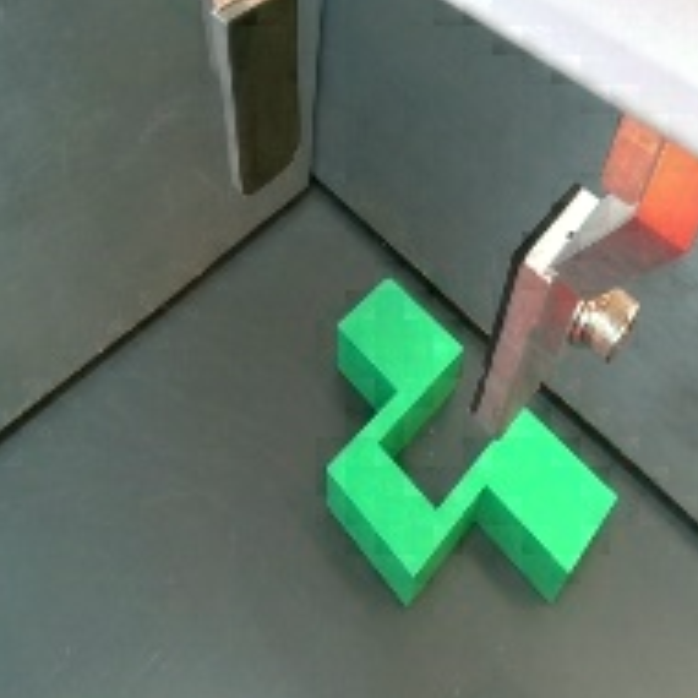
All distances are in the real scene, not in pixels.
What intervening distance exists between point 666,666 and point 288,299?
0.27m

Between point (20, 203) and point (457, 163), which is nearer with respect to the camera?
point (20, 203)

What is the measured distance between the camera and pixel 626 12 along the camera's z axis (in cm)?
6.6

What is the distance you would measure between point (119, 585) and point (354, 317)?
170 millimetres

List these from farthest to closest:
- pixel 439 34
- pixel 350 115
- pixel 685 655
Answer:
1. pixel 350 115
2. pixel 439 34
3. pixel 685 655

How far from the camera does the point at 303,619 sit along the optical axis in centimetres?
28.6

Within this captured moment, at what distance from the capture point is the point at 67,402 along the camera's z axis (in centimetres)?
34.5

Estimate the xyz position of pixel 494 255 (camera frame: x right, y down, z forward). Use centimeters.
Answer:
(9.2, -4.4, 37.1)

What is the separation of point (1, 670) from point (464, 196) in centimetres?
33.1

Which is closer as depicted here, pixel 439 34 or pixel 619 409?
pixel 619 409

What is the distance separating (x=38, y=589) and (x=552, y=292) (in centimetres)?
28.5

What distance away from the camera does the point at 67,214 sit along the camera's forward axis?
0.34 m

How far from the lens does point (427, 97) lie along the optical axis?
0.40m

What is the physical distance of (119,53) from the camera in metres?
0.36

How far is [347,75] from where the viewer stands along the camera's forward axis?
43.1 cm

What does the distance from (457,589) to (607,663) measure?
0.08 m

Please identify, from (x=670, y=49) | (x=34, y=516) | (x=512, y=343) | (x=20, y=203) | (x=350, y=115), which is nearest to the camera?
(x=670, y=49)

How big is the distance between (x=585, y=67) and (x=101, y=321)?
0.34m

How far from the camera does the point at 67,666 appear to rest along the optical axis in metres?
0.27

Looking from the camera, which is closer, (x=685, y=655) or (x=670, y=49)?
(x=670, y=49)

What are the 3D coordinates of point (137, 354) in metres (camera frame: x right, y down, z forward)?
(-0.135, 0.003, 0.364)

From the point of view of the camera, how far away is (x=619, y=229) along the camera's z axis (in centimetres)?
10.0

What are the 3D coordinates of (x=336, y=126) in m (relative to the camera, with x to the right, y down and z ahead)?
(-0.010, -0.124, 0.434)
